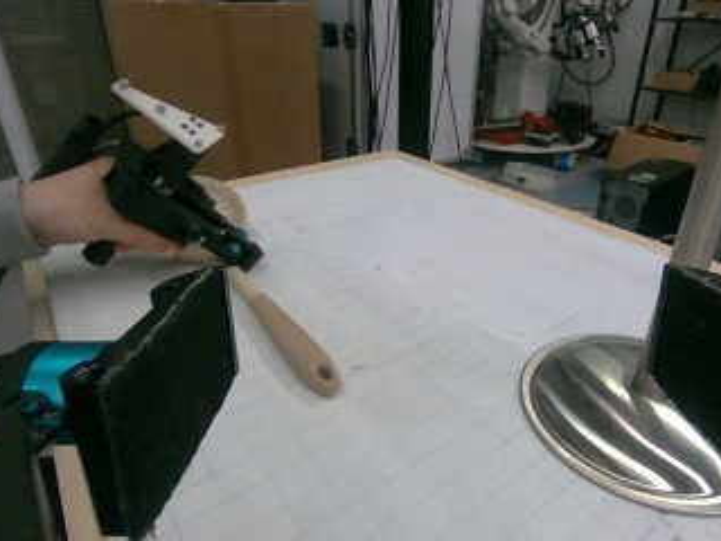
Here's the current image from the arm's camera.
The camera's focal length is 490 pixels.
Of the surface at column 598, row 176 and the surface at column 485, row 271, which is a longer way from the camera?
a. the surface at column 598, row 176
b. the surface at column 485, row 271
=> a
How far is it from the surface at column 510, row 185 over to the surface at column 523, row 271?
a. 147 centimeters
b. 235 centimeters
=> b
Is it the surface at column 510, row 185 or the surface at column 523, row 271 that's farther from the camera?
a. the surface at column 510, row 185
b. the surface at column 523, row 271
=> a
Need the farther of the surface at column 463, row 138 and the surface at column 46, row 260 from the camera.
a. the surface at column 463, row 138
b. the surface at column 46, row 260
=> a
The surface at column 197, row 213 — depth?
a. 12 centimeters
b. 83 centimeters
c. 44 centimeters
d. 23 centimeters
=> c
